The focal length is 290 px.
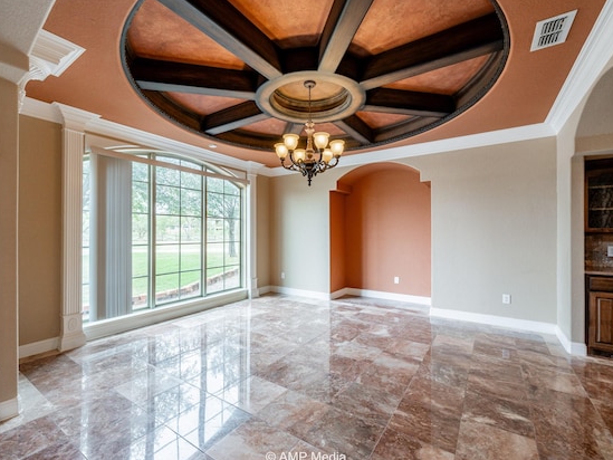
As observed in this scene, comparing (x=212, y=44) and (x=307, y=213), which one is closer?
(x=212, y=44)

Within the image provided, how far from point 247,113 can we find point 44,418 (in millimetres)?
3411

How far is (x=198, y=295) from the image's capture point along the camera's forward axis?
5232 mm

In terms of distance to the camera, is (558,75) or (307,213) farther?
(307,213)

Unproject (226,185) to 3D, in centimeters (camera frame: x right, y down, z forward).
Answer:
(-159, -87, 580)

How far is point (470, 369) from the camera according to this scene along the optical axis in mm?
2936

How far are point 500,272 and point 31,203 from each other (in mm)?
5915

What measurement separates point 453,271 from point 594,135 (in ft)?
7.60

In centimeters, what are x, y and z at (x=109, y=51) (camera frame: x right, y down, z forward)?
(-153, -138, 227)

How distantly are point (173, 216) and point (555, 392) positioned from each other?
16.8 ft

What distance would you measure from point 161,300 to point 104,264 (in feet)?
3.44

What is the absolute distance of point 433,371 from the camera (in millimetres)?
2896

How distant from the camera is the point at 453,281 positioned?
4542 millimetres

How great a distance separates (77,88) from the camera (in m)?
2.85

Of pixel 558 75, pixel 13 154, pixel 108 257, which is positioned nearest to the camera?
pixel 13 154

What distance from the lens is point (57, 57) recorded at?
7.34ft

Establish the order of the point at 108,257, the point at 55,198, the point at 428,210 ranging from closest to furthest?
the point at 55,198, the point at 108,257, the point at 428,210

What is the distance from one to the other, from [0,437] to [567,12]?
4624mm

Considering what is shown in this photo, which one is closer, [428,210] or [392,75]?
[392,75]

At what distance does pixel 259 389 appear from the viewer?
258 centimetres

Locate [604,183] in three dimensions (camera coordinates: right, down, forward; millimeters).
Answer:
(3488, -543, 3445)

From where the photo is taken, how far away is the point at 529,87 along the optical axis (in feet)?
9.29

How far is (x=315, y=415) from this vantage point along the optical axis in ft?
7.26
